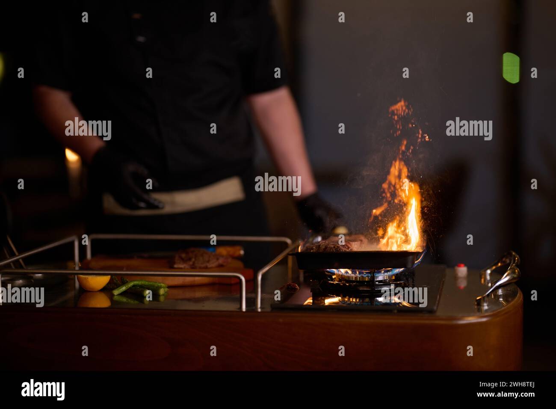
(1) Give me the difference in range between the black glove @ 122,179 and the steak on cutting board @ 198,259, the first being farther. I need it in centimetres.
Solution: about 44 cm
(2) Could you tell me how far apart the steak on cutting board @ 198,259 and the cooked steak slice @ 336,247 really are in centimetres?
Solution: about 37 cm
(3) What is the distance between the camera and the black pan @ 355,260 in centimetres?
Solution: about 186 cm
